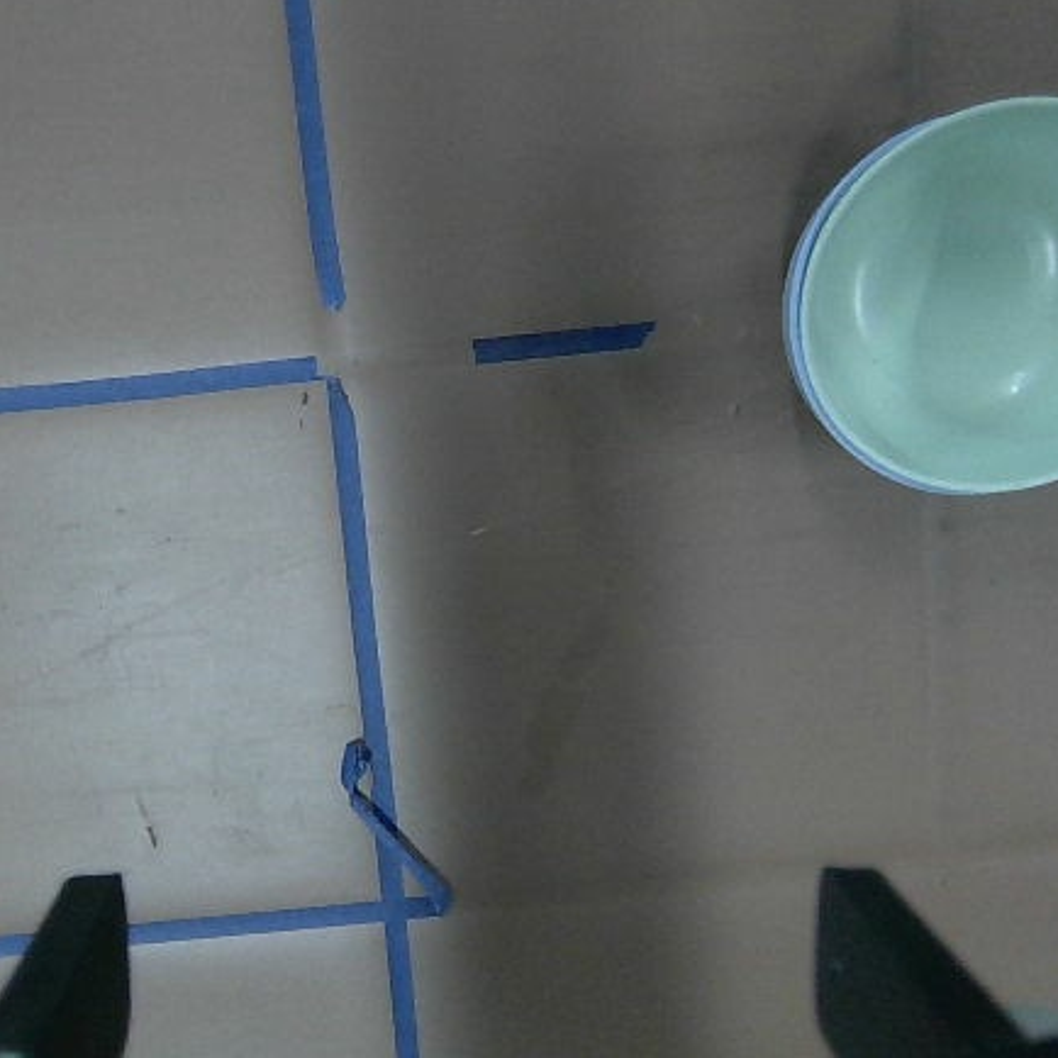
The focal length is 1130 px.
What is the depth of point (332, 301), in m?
0.45
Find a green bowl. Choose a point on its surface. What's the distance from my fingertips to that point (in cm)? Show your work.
Where the fingertips would meet: at (479, 883), depth ≈ 16.0 cm
Green bowl: at (978, 276), depth ≈ 43.2 cm
Forward = object depth - fingertip depth = 43.2 - 16.0 = 27.2 cm
Right of the fingertips ≈ 21.2 cm
Down from the fingertips ≈ -13.4 cm
Straight-line distance = √(forward² + right² + down²) = √(27.2² + 21.2² + (-13.4)²) = 37.0 cm
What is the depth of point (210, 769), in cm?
48.1
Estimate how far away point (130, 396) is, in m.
0.46
